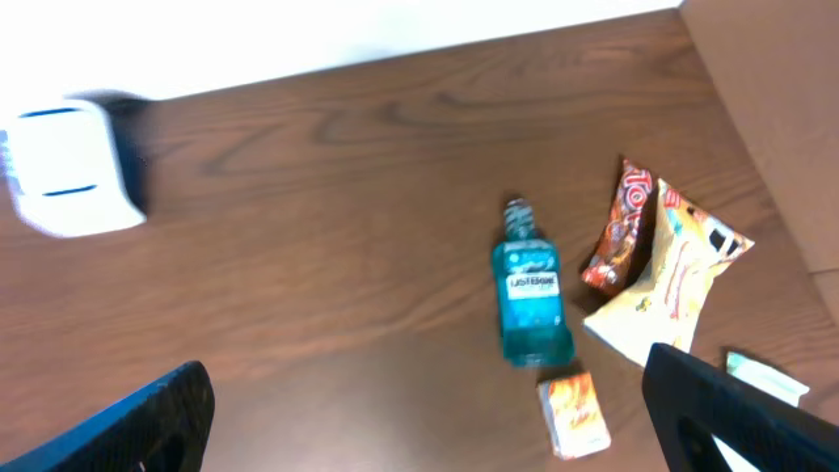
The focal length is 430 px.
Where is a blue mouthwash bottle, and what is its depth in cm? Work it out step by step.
Position in the image: (538, 341)
Edges: (519, 199), (540, 365)
Apparent size = sqrt((540 - 519)^2 + (365 - 199)^2) = 167 px
Real size ≈ 18.9 cm
Distance from the camera = focal length * real size / apparent size = 430 * 18.9 / 167 = 48.7 cm
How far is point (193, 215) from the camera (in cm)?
50.2
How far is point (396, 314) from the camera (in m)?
0.486
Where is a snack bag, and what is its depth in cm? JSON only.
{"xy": [650, 315], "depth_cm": 43.6}
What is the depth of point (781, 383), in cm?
47.0
